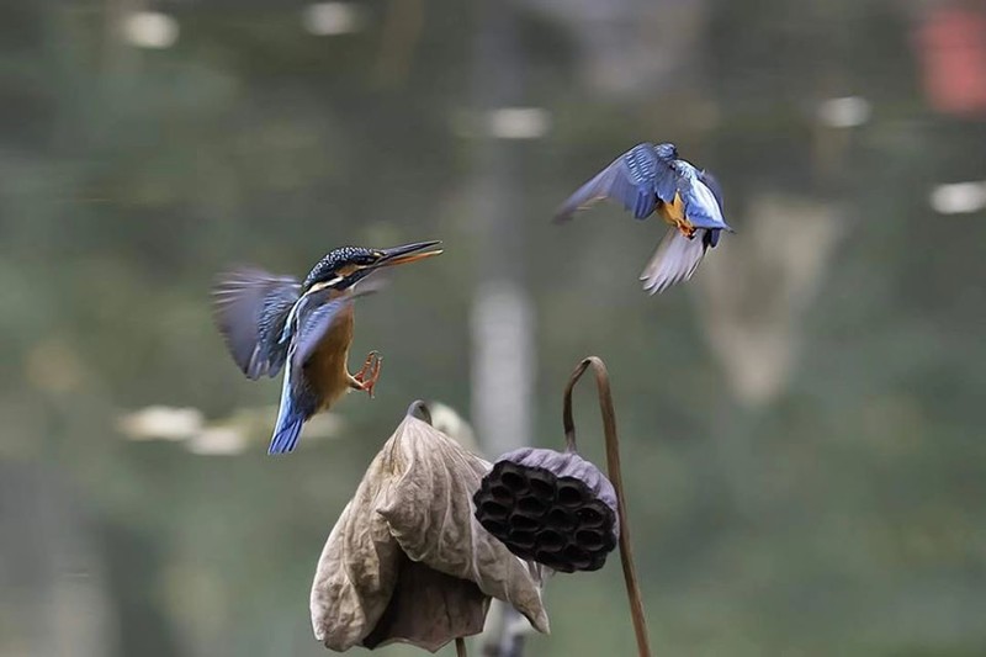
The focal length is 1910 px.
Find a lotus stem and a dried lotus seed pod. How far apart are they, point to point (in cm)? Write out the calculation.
Lotus stem: pixel (616, 485), depth ≈ 114.1 cm
Dried lotus seed pod: pixel (550, 508), depth ≈ 109.4 cm
Difference across the image ≈ 4.2 cm
Depth difference = 114.1 - 109.4 = 4.7 cm
Distance = √(difference across the image² + depth difference²) = √(4.2² + 4.7²) = 6.3 cm
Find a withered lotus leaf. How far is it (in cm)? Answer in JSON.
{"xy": [417, 552], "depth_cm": 114.3}
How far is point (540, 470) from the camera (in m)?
1.09
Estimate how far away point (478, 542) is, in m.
1.17
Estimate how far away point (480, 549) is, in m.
1.17
